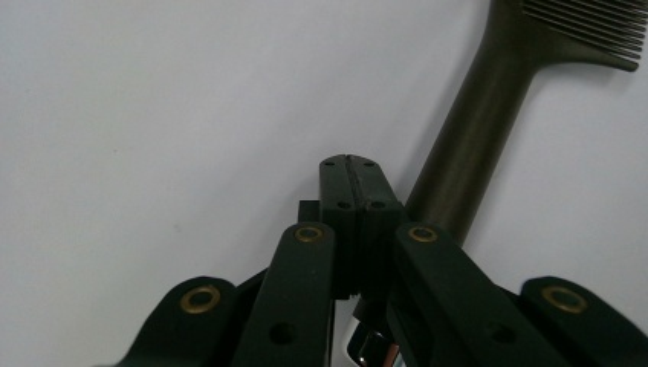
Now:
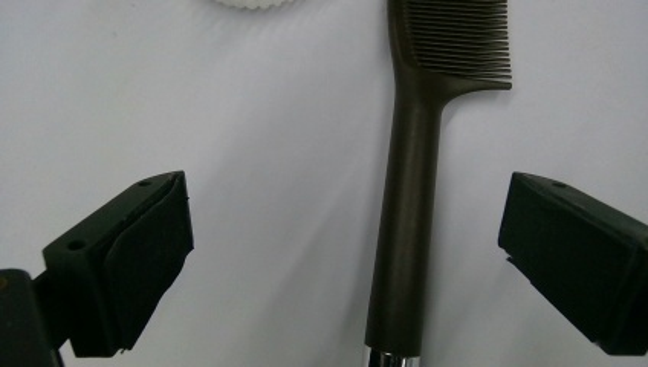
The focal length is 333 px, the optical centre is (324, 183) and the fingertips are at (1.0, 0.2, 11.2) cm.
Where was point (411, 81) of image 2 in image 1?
[509, 25]
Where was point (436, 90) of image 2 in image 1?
[538, 45]
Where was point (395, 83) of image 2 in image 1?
[485, 27]
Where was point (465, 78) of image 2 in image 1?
[579, 43]
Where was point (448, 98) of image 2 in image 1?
[550, 60]
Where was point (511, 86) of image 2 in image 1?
[636, 67]
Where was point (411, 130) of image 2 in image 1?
[492, 80]
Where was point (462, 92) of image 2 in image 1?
[570, 59]
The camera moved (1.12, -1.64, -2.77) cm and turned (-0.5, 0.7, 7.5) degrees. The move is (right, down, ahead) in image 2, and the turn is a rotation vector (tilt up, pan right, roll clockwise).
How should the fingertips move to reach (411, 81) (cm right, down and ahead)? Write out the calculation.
In image 1: (509, 25)
Lens distortion: small
Without the rotation = (509, 25) rotated by (0.5, -0.7, -7.5) degrees = (482, 0)
Shift in y = 0 - 81 = -81 px
Pixels from centre = 0 - 183 = -183 px
Depth = (focal length × move down - pixels from centre × move ahead) / shift = (333 × (-1.64) - (-183) × (-2.77)) / (-81) = (-546.12 - 506.91) / (-81) = -1053.03 / (-81) = 13.0 cm
Right of the camera = (x - centre x) × depth / focal length = (411 - 324) × 13.0 / 333 = 3.4 cm
Down from the camera = (y - centre y) × depth / focal length = (81 - 183) × 13.0 / 333 = -4.0 cm
Offset = (right, down, depth) - fingertips = (3.4, -4.0, 13.0) - (1.0, 0.2, 11.2) = (2.4, -4.2, 1.8) cm
Between the fingers? no
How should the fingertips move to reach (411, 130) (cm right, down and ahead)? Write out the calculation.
In image 1: (492, 80)
Lens distortion: small
Without the rotation = (492, 80) rotated by (0.5, -0.7, -7.5) degrees = (472, 57)
Shift in y = 57 - 130 = -73 px
Pixels from centre = 57 - 183 = -126 px
Depth = (focal length × move down - pixels from centre × move ahead) / shift = (333 × (-1.64) - (-126) × (-2.77)) / (-73) = (-546.12 - 349.02) / (-73) = -895.14 / (-73) = 12.3 cm
Right of the camera = (x - centre x) × depth / focal length = (411 - 324) × 12.3 / 333 = 3.2 cm
Down from the camera = (y - centre y) × depth / focal length = (130 - 183) × 12.3 / 333 = -2.0 cm
Offset = (right, down, depth) - fingertips = (3.2, -2.0, 12.3) - (1.0, 0.2, 11.2) = (2.2, -2.2, 1.1) cm
Between the fingers? no
